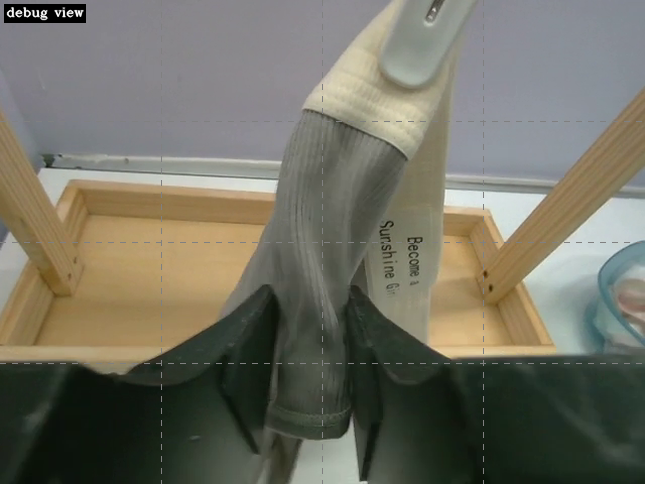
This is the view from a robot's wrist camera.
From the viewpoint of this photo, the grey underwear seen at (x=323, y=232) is 118 mm away.
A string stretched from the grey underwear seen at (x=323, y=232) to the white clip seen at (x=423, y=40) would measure 59 mm.
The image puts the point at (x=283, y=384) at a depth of 123 mm.
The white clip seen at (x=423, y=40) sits 105 mm from the camera.
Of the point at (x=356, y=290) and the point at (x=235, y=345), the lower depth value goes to the point at (x=235, y=345).
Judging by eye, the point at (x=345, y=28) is 504 mm from the camera.
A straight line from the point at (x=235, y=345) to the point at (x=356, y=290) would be 56 mm long.
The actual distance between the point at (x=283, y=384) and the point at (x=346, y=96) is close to 88 mm.
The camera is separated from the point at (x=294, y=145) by 113 mm.
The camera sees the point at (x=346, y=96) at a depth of 109 mm.
